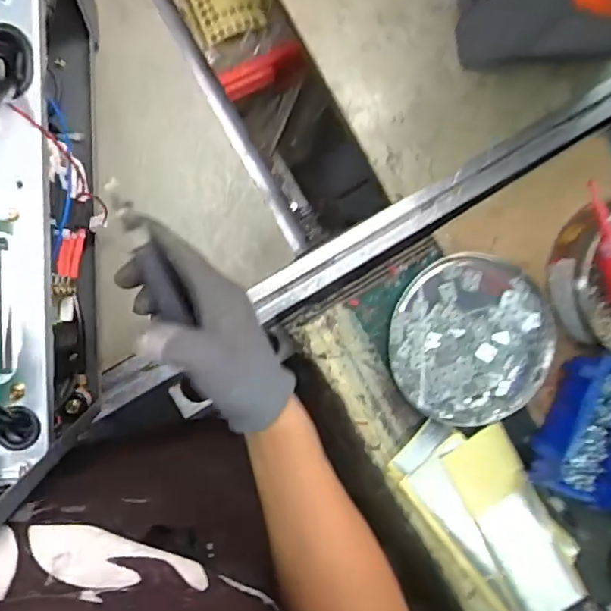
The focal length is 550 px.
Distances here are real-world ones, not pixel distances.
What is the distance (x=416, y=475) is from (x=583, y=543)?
24.5cm

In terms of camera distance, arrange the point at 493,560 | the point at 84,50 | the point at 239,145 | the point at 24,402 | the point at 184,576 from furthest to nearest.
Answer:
the point at 493,560
the point at 239,145
the point at 84,50
the point at 24,402
the point at 184,576

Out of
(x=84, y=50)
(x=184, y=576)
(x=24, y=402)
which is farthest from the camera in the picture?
(x=84, y=50)

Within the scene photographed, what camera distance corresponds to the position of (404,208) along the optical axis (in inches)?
24.92

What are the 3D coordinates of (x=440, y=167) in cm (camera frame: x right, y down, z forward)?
(15.6, -16.1, 63.7)

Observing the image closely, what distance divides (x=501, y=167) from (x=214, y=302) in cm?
44.0

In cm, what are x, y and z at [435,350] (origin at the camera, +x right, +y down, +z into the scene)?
(14.9, 5.2, 62.5)

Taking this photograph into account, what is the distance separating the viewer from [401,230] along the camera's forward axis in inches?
24.88

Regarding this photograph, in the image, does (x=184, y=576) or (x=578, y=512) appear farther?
(x=578, y=512)

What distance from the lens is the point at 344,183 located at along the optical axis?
1.08m

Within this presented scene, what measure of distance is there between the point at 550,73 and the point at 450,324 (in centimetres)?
32.2

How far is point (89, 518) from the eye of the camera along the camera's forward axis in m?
0.42

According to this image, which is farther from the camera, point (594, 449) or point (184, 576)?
point (594, 449)

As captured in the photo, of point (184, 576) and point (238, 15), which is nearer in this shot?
point (184, 576)

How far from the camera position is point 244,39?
0.73 meters

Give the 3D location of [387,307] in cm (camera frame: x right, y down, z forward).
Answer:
(9.1, 0.2, 60.7)

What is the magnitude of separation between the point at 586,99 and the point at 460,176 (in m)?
0.20

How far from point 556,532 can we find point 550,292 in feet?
0.99

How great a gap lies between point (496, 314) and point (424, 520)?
9.95 inches

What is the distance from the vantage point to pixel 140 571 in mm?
305

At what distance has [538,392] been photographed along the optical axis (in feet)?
2.13

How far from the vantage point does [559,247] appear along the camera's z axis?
25.41 inches

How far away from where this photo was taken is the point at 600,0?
1.406 ft
